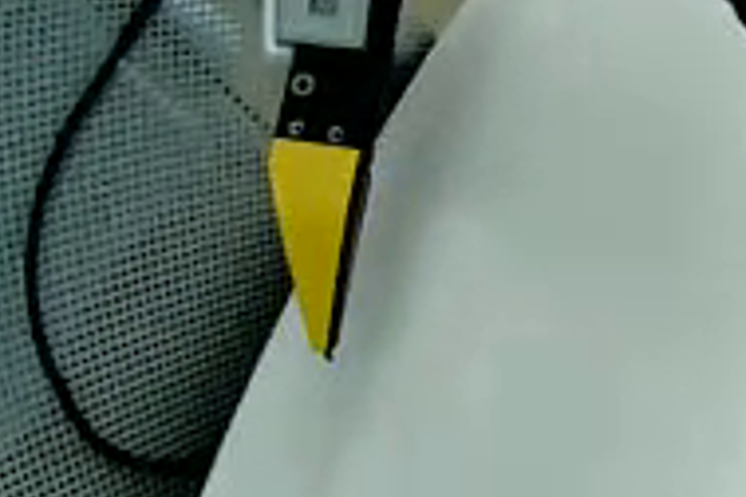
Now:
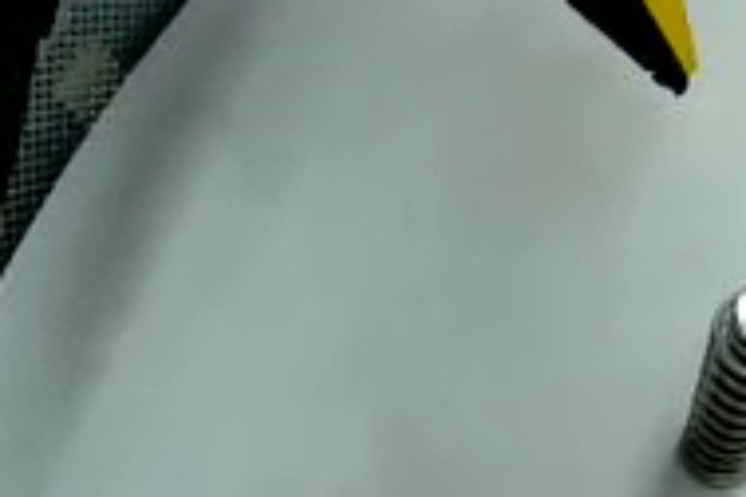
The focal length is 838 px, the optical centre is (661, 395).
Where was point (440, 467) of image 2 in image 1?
[699, 455]
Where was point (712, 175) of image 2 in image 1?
out of view
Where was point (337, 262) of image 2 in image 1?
[604, 299]
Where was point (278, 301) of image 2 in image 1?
[559, 329]
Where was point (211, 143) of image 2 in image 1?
[475, 194]
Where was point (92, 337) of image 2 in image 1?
[395, 354]
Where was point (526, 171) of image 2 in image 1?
[742, 229]
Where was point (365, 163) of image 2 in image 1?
[613, 218]
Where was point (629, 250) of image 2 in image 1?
out of view
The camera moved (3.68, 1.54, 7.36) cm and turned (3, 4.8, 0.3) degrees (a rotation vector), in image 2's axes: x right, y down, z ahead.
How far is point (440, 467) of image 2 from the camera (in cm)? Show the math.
In image 1: (699, 455)
Lens distortion: small
With the camera's turn undone = (699, 455) rotated by (-3, -4.8, -0.3) degrees = (629, 499)
Disparity in x = 629 - 440 = 189 px
Pixels from centre = 629 - 661 = -32 px
Depth = (focal length · move right - pixels from centre · move ahead) / disparity = (838 · 3.68 - (-32) · 7.36) / 189 = (3083.84 - (-235.52)) / 189 = 3319.36 / 189 = 17.6 cm
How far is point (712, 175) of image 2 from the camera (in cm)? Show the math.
In image 1: out of view, so can't triangulate
Estimated depth ≈ 20.4 cm
